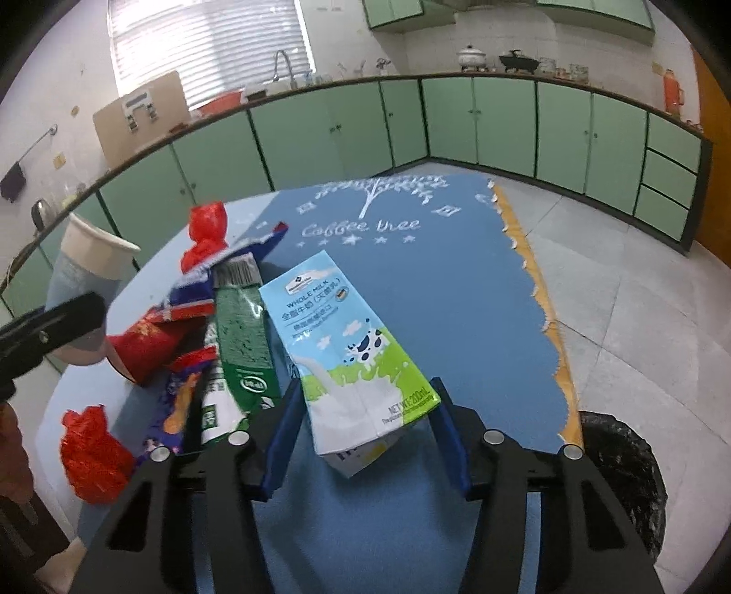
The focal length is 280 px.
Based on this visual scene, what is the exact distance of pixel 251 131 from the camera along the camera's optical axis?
45.60 inches

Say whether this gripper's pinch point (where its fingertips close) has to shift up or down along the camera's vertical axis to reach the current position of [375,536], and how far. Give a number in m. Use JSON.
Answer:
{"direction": "down", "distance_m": 0.063}

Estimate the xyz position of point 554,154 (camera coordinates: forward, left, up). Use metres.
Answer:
(1.245, -1.179, 0.981)

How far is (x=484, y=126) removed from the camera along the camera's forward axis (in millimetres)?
1504

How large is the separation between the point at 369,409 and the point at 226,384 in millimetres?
86

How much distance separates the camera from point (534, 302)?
182mm

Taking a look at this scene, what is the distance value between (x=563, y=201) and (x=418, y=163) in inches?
46.89

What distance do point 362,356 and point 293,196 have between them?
0.37 meters

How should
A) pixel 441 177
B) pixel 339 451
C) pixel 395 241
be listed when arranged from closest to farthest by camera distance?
pixel 339 451
pixel 395 241
pixel 441 177

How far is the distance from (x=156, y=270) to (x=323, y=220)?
0.28 m

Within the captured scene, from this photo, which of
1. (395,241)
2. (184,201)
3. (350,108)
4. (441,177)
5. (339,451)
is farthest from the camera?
(350,108)

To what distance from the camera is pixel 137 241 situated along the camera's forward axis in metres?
1.03

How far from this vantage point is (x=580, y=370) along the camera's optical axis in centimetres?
61.1

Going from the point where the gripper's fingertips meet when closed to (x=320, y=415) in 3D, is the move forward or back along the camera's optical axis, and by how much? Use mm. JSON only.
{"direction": "back", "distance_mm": 32}

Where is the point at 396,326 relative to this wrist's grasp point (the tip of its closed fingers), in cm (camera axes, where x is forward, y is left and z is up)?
(5.4, -2.0, 2.7)

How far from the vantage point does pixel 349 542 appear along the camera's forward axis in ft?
0.31

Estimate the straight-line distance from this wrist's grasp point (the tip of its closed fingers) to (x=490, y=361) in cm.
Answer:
7.6

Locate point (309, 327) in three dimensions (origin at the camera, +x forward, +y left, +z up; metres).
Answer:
(0.133, 0.026, -0.008)

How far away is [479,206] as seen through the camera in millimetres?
284

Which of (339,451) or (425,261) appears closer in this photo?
(339,451)

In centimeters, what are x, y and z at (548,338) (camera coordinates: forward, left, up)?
(15.8, -12.2, -1.8)

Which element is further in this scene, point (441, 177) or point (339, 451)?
point (441, 177)

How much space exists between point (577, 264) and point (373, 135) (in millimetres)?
1481

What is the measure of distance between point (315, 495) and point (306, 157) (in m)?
1.66

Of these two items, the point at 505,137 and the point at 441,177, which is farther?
the point at 505,137

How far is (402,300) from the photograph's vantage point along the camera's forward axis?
0.20m

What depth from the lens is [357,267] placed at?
23.7 centimetres
